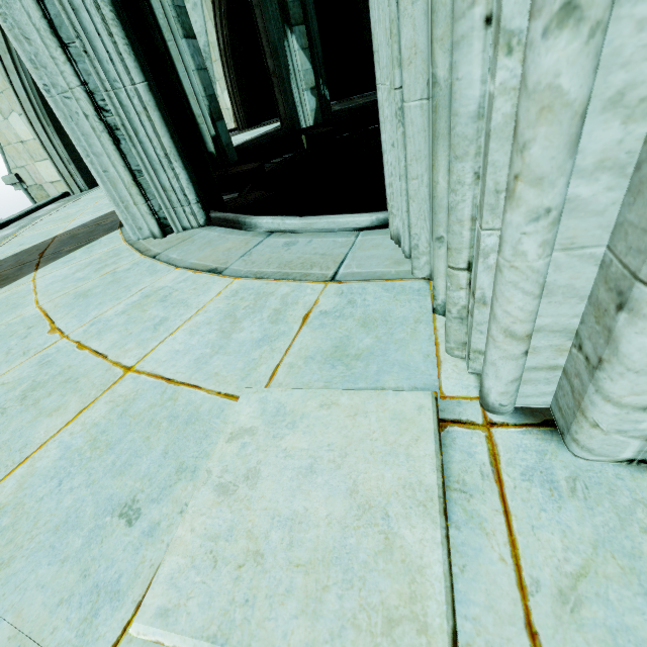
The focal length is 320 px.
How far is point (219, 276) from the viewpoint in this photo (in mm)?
2436

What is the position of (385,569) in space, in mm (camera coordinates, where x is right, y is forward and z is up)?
(153, 794, -605)

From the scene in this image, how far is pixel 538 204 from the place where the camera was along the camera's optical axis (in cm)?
67

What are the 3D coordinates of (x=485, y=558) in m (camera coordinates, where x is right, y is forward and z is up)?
(0.41, 0.83, -0.60)

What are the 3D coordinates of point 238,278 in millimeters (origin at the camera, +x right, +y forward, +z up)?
(-619, 2346, 326)

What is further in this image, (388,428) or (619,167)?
(388,428)

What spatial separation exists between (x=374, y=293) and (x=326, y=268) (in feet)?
1.59

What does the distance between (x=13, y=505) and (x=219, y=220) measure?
2.83 metres

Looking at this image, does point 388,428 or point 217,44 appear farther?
point 217,44

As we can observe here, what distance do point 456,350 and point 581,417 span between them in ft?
1.59

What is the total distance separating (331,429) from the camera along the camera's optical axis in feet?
3.72

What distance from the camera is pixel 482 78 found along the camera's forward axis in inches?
29.9

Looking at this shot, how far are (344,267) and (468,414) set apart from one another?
50.2 inches

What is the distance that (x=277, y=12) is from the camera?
705 centimetres

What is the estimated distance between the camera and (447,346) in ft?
4.41

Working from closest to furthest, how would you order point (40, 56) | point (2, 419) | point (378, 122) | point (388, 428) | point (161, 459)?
1. point (388, 428)
2. point (161, 459)
3. point (2, 419)
4. point (40, 56)
5. point (378, 122)

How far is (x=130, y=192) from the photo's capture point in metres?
3.20

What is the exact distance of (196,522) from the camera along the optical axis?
0.98 meters

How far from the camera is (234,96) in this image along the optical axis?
10.2m

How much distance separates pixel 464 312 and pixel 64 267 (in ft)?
13.0

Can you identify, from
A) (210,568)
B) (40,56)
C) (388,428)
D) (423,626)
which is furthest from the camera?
(40,56)

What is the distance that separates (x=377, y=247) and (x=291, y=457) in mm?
1612

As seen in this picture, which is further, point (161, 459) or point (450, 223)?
point (161, 459)
